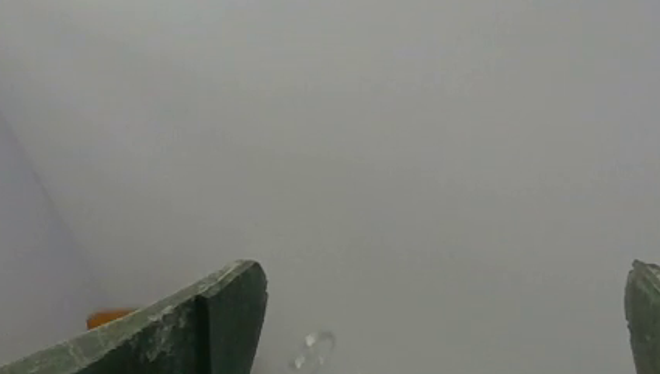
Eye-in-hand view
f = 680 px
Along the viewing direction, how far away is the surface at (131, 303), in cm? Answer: about 112.4 centimeters
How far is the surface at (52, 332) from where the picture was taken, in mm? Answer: about 1051 millimeters
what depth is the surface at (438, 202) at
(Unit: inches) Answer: about 30.8 inches
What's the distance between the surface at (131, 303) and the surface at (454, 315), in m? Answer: about 0.536 meters
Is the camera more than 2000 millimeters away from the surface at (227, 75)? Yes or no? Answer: no
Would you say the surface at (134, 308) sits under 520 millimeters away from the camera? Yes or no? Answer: no
